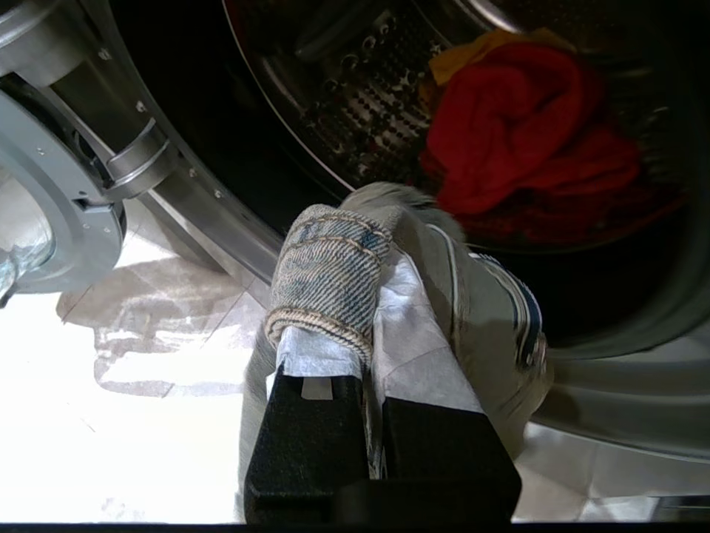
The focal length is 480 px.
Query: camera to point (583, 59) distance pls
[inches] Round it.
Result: 22 in from the camera.
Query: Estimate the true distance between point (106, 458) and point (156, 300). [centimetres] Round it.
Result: About 33 cm, straight-line.
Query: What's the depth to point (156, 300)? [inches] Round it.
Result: 39 in or so.
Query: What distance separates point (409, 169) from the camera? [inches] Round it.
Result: It's roughly 26 in from the lens.
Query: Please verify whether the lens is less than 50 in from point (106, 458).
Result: Yes
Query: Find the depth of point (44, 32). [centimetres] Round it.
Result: Estimated at 34 cm.
